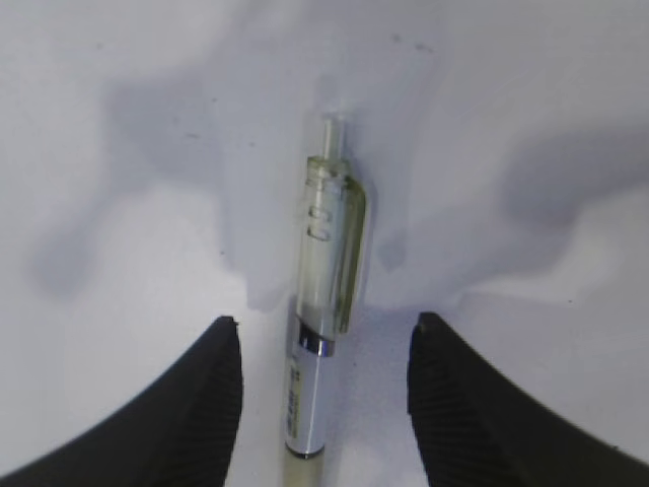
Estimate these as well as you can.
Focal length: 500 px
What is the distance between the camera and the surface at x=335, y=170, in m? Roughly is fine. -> About 0.12 metres
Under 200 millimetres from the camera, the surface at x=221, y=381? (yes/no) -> Yes
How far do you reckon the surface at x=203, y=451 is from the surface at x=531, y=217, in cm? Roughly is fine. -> About 10 centimetres
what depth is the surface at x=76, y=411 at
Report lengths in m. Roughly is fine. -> About 0.15 metres
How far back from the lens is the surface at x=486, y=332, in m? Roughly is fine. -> About 0.14 metres
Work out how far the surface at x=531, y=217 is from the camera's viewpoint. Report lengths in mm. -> About 131 millimetres
